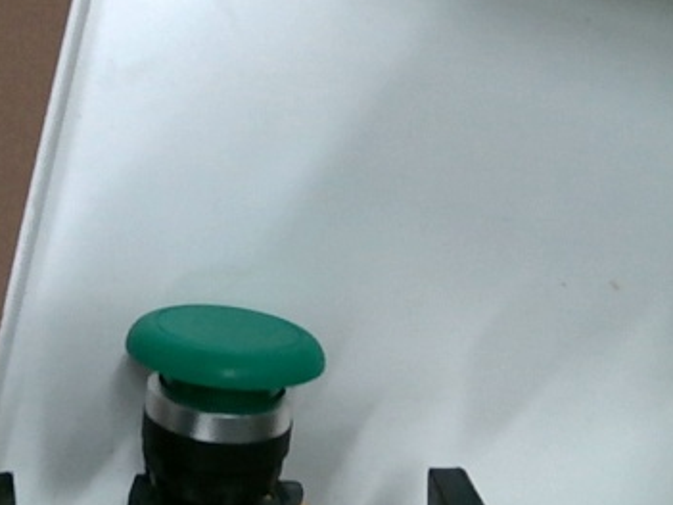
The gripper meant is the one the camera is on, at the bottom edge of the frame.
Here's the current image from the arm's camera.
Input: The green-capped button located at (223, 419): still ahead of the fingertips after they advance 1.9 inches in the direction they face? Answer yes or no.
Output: no
